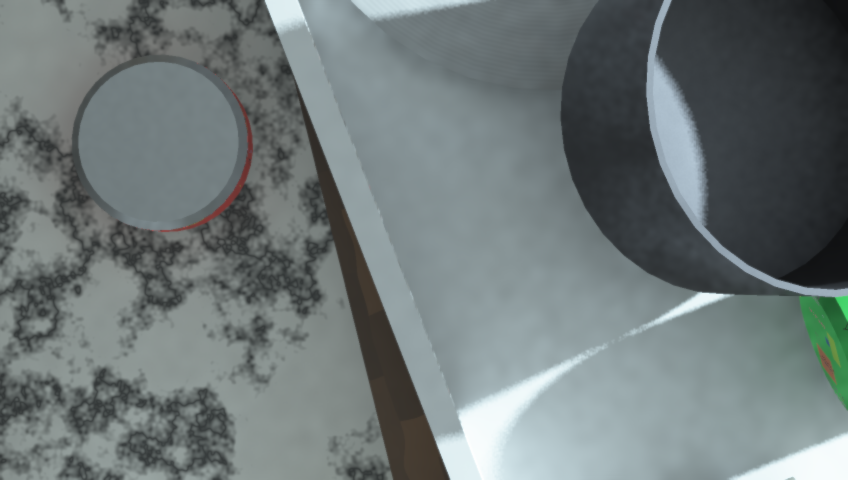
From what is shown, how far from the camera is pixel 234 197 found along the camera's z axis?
89.2 centimetres

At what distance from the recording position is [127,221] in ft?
2.850

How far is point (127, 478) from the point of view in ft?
2.948

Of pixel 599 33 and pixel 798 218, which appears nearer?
pixel 599 33

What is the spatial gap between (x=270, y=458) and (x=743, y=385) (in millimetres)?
238

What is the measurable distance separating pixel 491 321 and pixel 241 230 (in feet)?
0.435

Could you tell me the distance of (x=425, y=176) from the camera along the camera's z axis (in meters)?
0.898

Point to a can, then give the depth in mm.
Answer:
(162,143), 867 mm

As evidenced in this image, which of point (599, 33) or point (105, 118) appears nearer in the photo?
point (599, 33)

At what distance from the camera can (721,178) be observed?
846 mm

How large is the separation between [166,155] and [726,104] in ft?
0.877

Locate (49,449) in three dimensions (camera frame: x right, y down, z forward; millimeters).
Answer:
(-186, 104, 899)

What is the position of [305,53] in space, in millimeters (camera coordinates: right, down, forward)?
(-54, -85, 827)

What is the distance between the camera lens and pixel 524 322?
896 mm

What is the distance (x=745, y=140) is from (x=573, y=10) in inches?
4.32

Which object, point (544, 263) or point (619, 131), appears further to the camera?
point (544, 263)

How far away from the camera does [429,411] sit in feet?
2.702

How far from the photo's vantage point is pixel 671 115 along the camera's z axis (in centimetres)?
83.9
